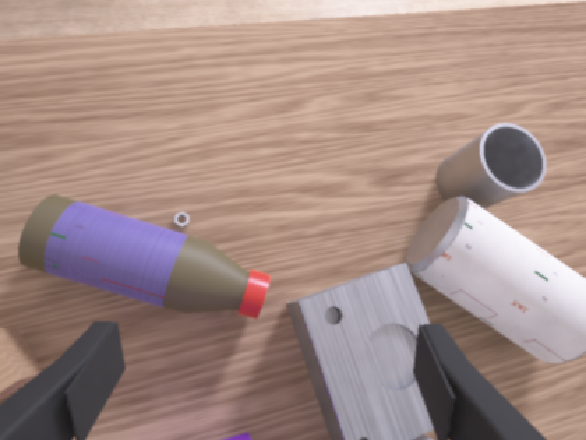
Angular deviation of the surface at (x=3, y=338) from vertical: 1°
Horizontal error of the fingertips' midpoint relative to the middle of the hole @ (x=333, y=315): 0.056 m
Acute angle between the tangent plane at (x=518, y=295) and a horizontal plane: 31°
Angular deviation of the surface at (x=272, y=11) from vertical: 90°
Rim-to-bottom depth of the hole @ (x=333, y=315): 0.009 m
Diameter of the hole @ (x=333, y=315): 0.011 m
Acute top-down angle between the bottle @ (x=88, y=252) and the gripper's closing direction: 15°
